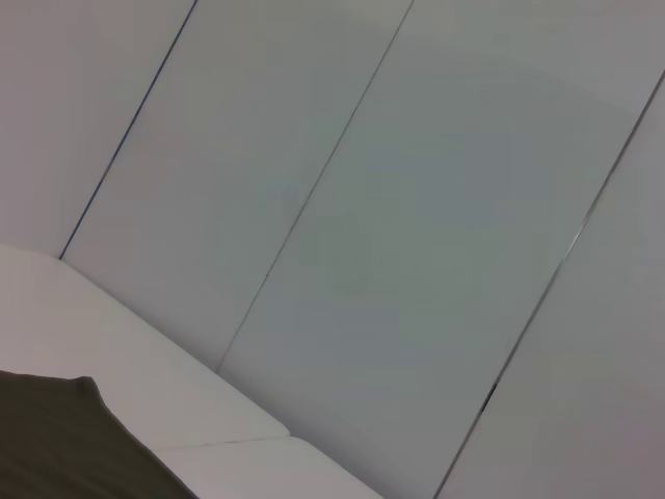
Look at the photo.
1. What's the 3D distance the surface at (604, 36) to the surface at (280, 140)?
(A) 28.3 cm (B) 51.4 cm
B
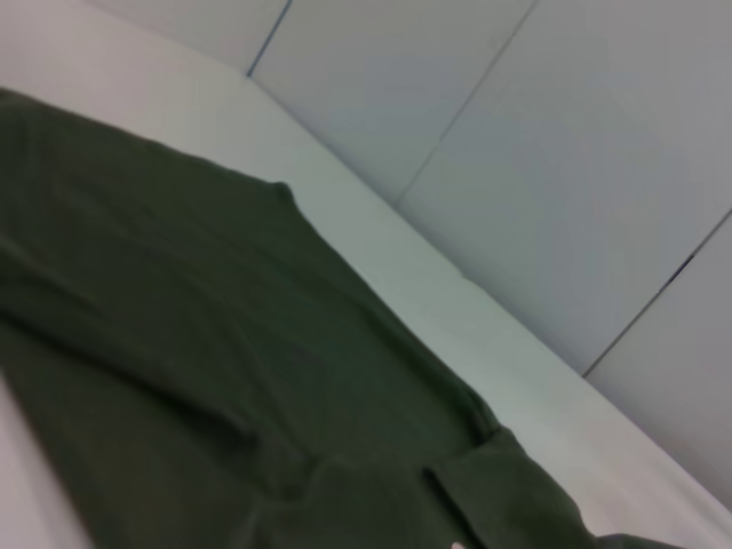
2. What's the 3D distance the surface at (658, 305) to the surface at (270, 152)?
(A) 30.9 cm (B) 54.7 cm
B
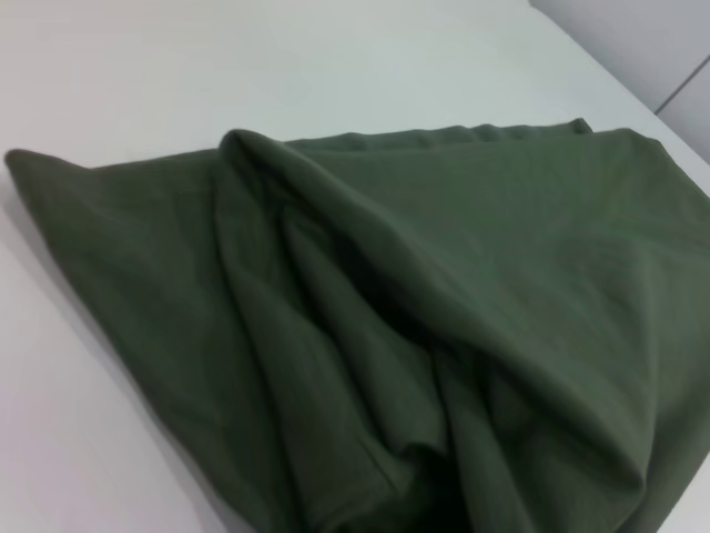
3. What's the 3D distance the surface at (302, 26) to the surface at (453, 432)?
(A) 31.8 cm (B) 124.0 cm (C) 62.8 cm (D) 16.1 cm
A
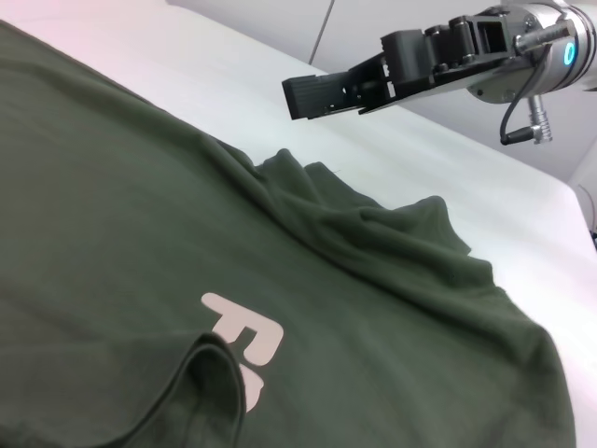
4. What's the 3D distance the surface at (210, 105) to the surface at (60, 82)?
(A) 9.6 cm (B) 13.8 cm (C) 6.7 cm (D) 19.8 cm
B
